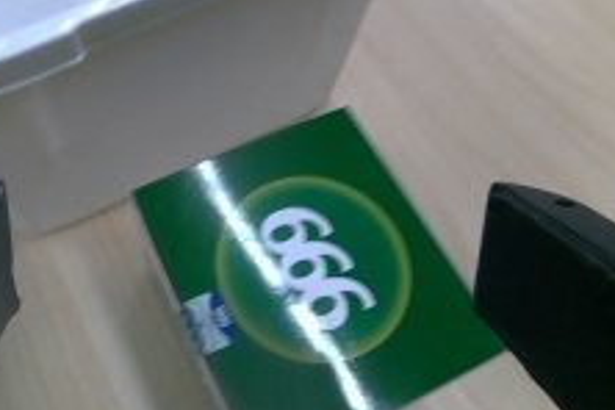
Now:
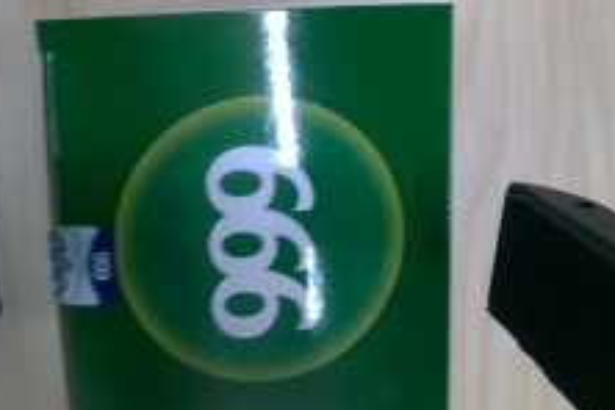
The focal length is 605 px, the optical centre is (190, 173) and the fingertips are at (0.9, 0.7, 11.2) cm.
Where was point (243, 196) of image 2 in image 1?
[289, 239]
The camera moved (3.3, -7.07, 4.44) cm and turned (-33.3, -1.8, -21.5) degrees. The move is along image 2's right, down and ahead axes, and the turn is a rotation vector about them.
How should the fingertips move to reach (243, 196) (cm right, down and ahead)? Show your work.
In image 1: (289, 239)
Lens distortion: small
With the camera's turn undone = (289, 239) rotated by (33.3, 1.8, 21.5) degrees = (356, -85)
Parallax in y = -85 - 196 = -281 px
Pixels from centre = -85 - 173 = -258 px
Depth = (focal length * move down - pixels from centre * move ahead) / parallax = (605 * (-7.07) - (-258) * 4.44) / (-281) = (-4277.35 - (-1145.52)) / (-281) = -3131.83 / (-281) = 11.1 cm
Right of the camera = (x - centre x) * depth / focal length = (243 - 190) * 11.1 / 605 = 1.0 cm
Down from the camera = (y - centre y) * depth / focal length = (196 - 173) * 11.1 / 605 = 0.4 cm
Offset = (right, down, depth) - fingertips = (1.0, 0.4, 11.1) - (0.9, 0.7, 11.2) = (0.1, -0.3, -0.1) cm
Is that point where the fingertips would close? yes
